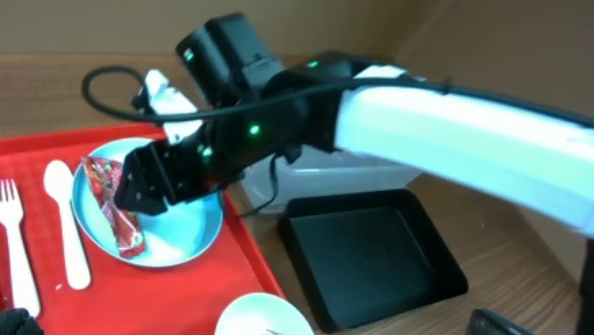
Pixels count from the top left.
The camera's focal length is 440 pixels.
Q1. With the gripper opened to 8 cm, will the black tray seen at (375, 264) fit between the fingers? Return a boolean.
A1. false

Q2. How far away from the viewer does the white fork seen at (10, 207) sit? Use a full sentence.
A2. The camera sees the white fork seen at (10, 207) at a depth of 47.0 cm.

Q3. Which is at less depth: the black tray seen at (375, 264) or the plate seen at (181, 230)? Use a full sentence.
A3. In the depth comparison of the black tray seen at (375, 264) and the plate seen at (181, 230), the closer one is the plate.

